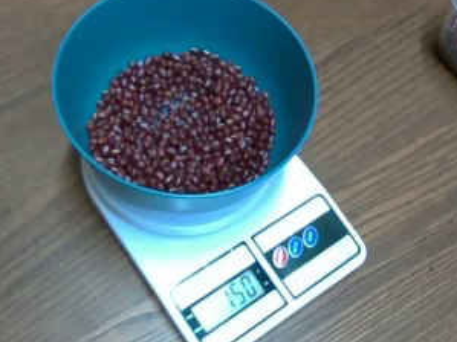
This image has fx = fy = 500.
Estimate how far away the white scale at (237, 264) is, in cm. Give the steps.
Physical span ~ 15.0 cm
Opposite edges: (141, 270), (302, 163)
Apparent span = sqrt((302 - 141)**2 + (270 - 163)**2) = 193 px
Depth = focal length * physical span / apparent span = 500 * 15.0 / 193 = 38.9 cm
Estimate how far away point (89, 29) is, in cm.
32.5
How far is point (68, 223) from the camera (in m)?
0.377
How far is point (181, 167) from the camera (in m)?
0.344
